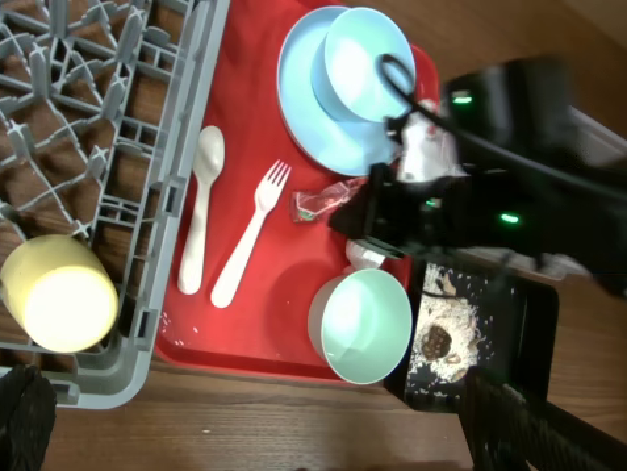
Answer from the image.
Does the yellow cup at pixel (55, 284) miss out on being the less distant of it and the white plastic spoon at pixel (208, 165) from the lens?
no
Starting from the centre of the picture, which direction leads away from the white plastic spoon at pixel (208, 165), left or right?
right
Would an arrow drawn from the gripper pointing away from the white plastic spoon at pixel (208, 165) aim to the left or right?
right
